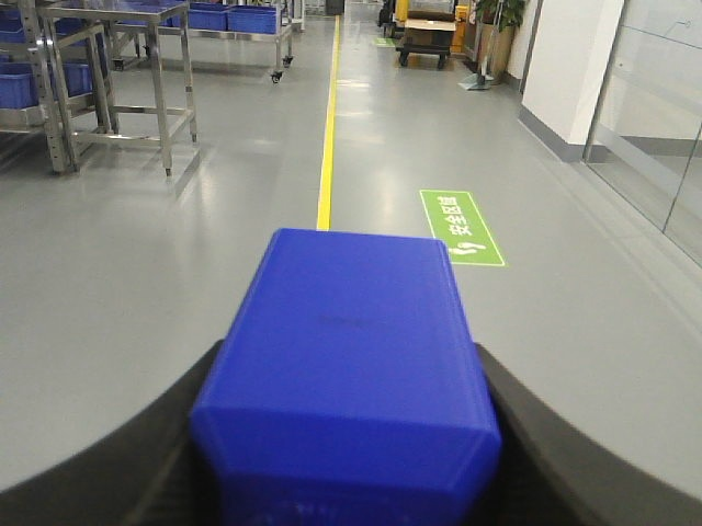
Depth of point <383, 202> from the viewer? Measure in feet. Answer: 8.8 ft
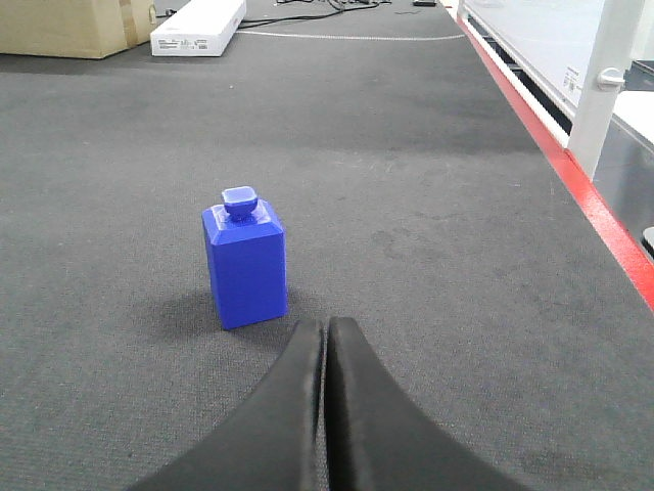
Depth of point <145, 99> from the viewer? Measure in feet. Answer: 2.6 ft
